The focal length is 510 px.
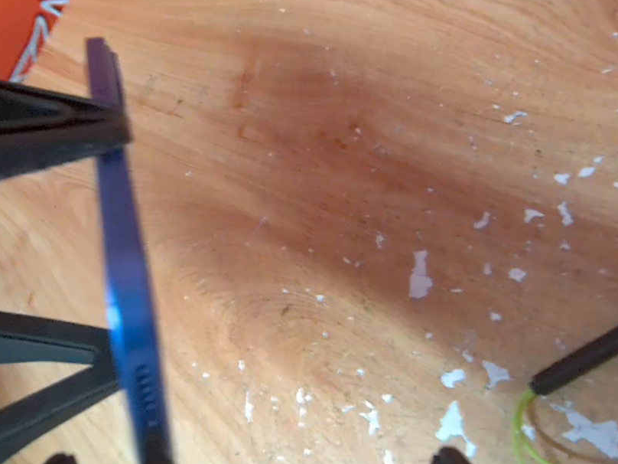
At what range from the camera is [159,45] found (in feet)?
1.29

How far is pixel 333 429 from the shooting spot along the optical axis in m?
0.23

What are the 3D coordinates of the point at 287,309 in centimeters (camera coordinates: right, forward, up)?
(-1.2, 25.4, -3.4)

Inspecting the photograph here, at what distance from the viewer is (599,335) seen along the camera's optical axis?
187mm

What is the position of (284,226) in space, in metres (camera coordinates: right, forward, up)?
(-0.015, 0.271, 0.004)

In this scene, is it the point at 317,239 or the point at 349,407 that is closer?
the point at 349,407

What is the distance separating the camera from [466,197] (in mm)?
225

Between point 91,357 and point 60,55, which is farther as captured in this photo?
point 60,55

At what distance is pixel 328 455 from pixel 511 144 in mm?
143

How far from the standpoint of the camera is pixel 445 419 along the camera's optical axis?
20.4 centimetres

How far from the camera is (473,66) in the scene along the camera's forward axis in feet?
0.80

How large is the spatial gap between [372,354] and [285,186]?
9.7cm

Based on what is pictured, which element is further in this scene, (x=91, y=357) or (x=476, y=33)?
(x=476, y=33)

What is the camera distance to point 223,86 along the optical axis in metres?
0.34

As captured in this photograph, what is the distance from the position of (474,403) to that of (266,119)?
0.591ft

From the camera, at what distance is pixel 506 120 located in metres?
0.23

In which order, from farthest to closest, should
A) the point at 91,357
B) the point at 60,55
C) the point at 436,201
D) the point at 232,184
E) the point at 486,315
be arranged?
1. the point at 60,55
2. the point at 232,184
3. the point at 436,201
4. the point at 486,315
5. the point at 91,357

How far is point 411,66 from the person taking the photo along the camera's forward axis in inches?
10.27

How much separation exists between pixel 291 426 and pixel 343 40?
192 millimetres

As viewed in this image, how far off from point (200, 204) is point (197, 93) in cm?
8.4

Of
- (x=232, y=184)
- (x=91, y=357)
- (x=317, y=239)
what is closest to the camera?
(x=91, y=357)

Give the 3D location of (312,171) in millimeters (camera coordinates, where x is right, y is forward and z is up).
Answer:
(0, 273, 31)

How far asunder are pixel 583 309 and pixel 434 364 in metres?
0.06
